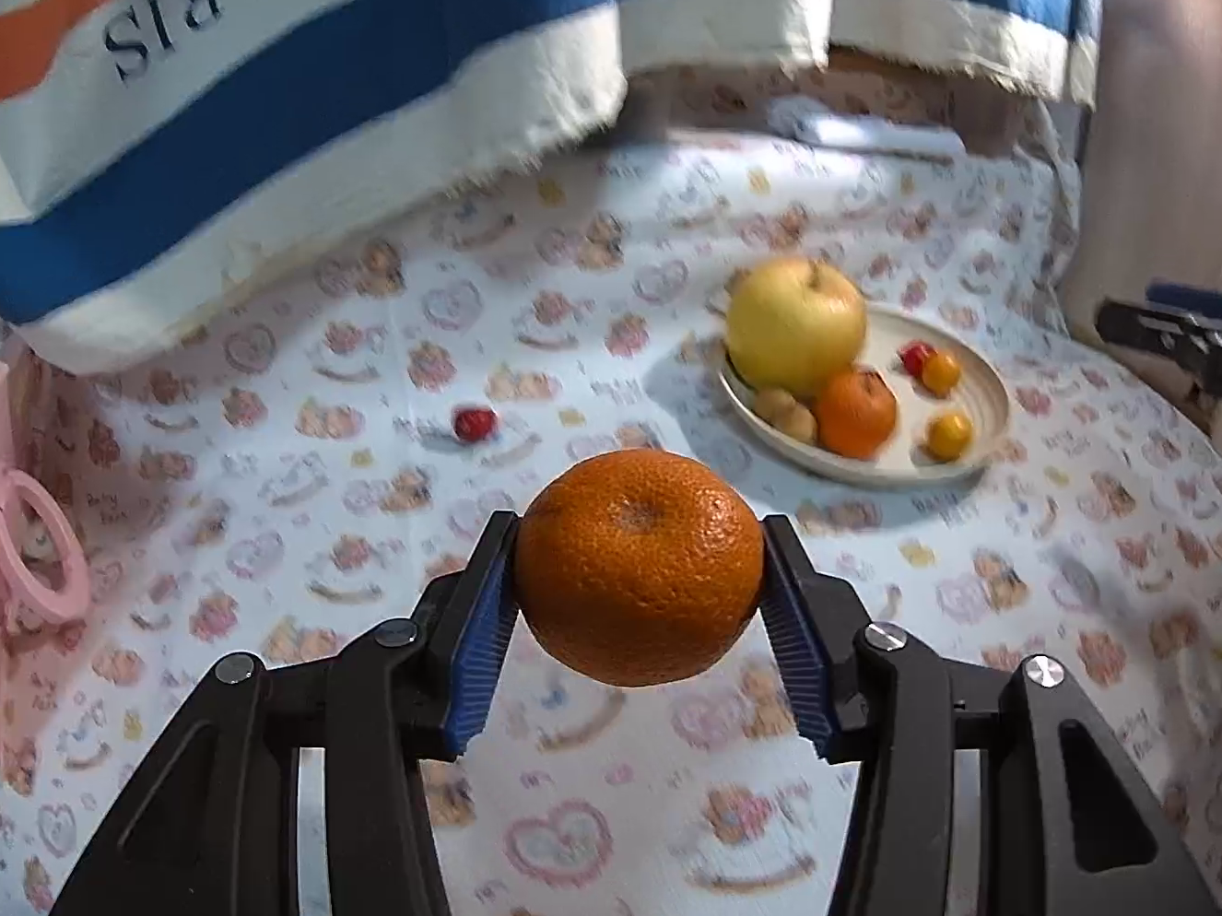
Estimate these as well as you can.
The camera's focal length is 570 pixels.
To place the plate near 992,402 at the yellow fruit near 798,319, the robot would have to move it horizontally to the left in the image.
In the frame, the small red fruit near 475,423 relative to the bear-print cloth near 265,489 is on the right.
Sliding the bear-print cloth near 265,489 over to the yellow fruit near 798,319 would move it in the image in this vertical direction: up.
